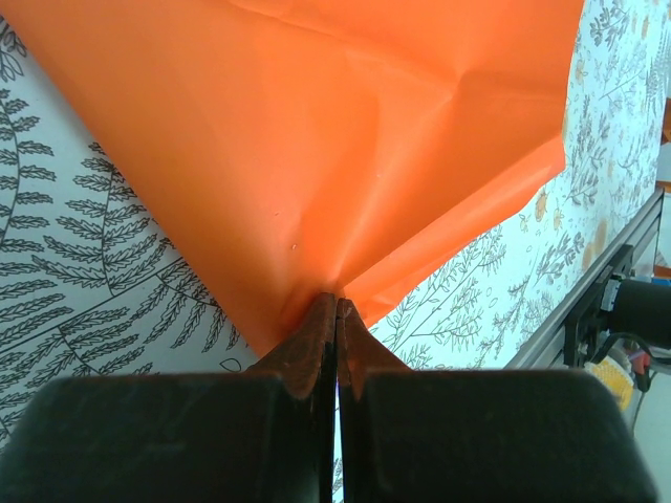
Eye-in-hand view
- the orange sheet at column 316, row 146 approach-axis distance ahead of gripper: 33 millimeters
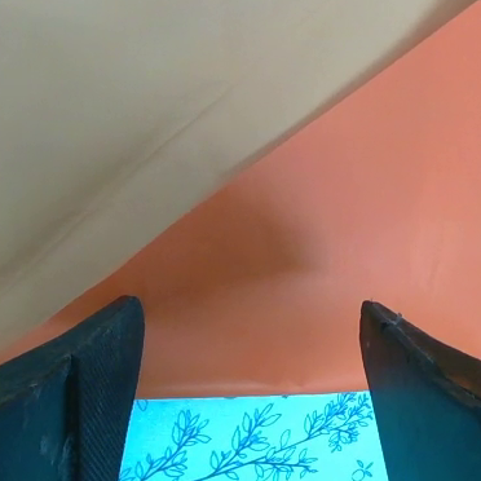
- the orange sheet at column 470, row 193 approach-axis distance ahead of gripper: 61 millimeters
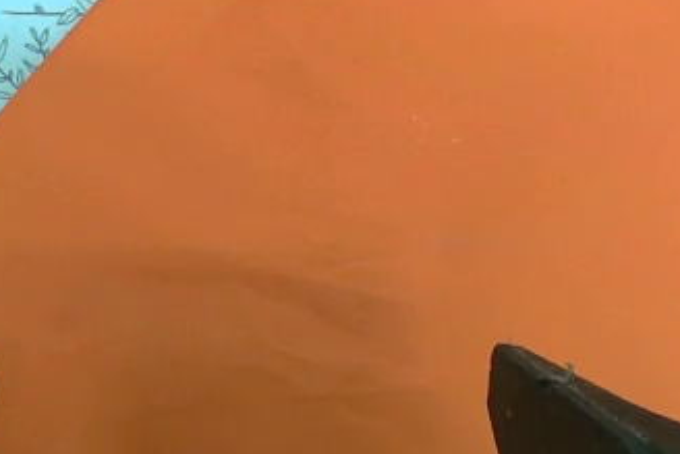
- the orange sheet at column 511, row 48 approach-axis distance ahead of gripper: 94 millimeters
